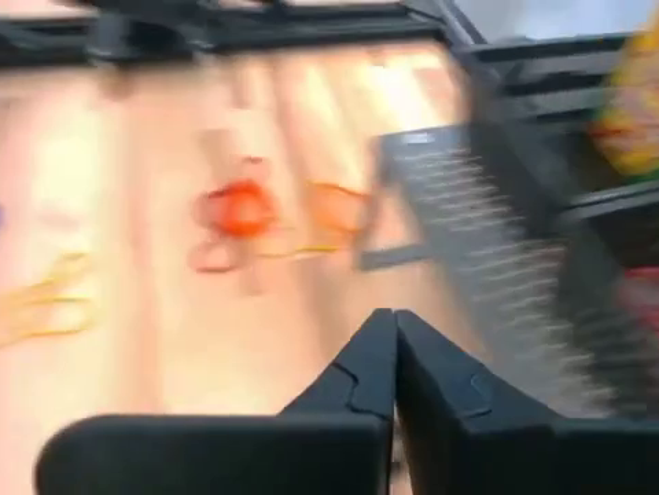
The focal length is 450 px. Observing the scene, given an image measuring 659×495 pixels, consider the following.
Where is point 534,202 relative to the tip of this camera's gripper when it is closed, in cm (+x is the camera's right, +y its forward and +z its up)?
(8.2, 10.1, 4.1)

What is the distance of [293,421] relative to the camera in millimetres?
35

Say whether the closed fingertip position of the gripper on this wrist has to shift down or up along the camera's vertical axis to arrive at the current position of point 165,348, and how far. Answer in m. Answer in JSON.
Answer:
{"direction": "down", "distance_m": 0.053}

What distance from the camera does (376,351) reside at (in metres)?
0.079

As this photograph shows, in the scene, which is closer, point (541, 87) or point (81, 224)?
point (541, 87)

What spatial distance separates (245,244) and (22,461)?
0.204m

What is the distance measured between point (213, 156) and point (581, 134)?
0.322 meters

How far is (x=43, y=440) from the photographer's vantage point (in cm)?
28.7

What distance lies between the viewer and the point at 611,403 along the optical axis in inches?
7.00

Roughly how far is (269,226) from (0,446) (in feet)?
0.768

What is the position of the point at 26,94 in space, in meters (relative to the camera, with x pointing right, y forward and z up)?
(-0.313, 0.479, 0.159)

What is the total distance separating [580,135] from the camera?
283 millimetres

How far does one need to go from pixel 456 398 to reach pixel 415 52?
1.949ft

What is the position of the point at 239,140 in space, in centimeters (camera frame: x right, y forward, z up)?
(-9.0, 45.8, 10.8)

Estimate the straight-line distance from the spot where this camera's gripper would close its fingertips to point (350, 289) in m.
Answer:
0.255

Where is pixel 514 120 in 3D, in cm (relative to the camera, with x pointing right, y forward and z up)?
(8.6, 20.1, 5.9)

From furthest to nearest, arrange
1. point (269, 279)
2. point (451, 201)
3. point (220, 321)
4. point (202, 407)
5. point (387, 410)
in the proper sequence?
point (269, 279) > point (220, 321) > point (202, 407) > point (451, 201) > point (387, 410)

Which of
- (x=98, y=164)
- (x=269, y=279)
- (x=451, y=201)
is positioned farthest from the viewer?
(x=98, y=164)

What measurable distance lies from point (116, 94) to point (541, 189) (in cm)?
45.6

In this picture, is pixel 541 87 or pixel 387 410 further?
pixel 541 87

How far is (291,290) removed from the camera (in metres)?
0.359

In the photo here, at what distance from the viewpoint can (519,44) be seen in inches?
9.44

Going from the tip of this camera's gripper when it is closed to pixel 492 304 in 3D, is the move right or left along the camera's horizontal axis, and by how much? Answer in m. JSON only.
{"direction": "right", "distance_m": 0.059}

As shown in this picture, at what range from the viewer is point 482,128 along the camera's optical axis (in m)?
0.238

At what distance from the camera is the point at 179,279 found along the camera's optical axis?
1.179 ft

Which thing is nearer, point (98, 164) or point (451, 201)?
point (451, 201)

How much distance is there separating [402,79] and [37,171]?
1.312 ft
